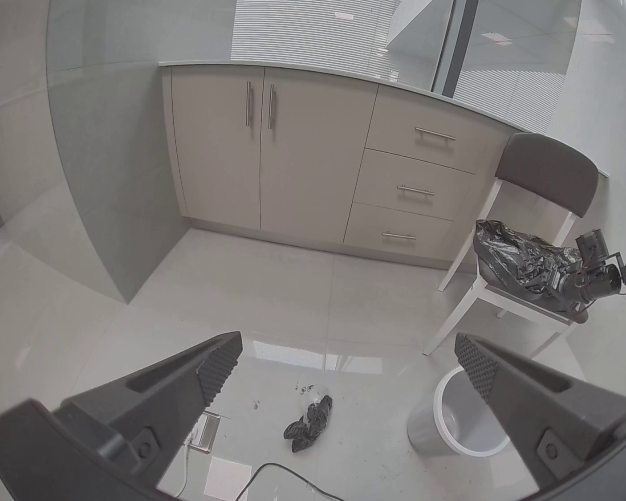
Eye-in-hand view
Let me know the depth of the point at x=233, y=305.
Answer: It's about 0.863 metres away.
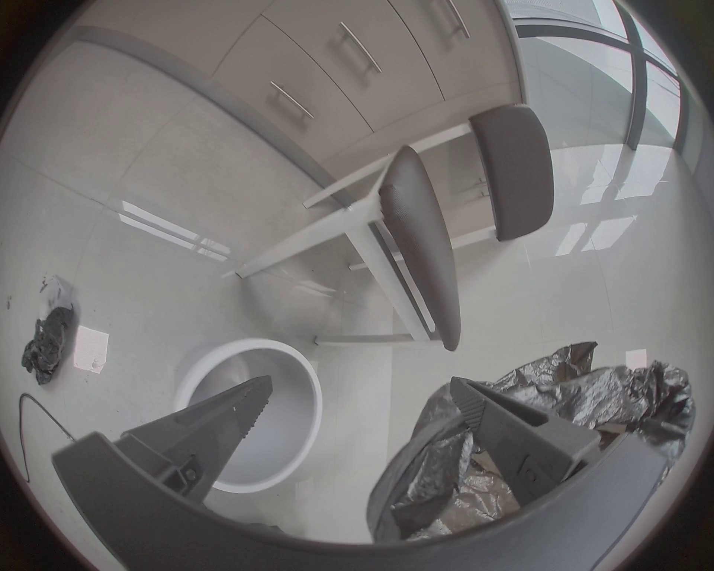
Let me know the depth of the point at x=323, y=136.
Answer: It's about 0.500 metres away.
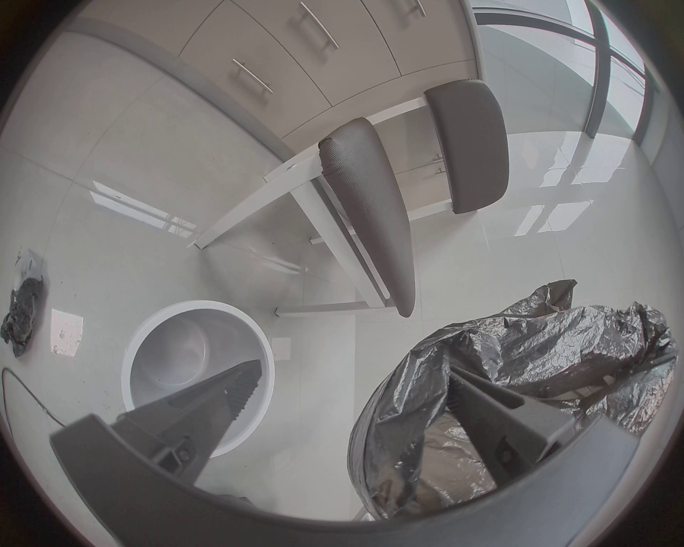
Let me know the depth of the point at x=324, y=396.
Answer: It's about 0.770 metres away.
